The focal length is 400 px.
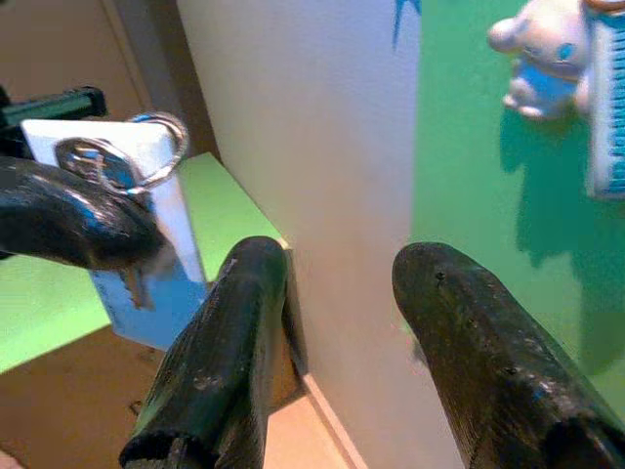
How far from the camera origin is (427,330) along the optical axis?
0.09 metres

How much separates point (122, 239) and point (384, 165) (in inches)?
8.87

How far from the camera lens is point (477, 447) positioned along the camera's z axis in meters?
0.07

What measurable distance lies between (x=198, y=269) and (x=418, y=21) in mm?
186

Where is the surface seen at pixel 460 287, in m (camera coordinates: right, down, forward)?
(0.028, 0.011, 0.074)

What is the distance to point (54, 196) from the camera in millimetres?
104

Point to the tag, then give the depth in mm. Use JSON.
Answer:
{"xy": [181, 227], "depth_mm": 109}

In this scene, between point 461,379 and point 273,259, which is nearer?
point 461,379

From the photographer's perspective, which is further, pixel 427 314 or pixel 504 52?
pixel 504 52

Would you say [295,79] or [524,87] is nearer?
[524,87]

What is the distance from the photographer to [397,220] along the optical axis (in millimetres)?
302

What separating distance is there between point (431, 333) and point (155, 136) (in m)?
0.08

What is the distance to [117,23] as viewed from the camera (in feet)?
3.18

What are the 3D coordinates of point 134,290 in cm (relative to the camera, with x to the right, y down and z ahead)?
(-6.0, 2.0, 13.2)

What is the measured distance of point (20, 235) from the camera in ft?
0.35

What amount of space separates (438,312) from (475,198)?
144 millimetres

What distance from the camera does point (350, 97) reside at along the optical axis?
32.3 cm

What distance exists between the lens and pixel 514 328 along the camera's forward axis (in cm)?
6.4
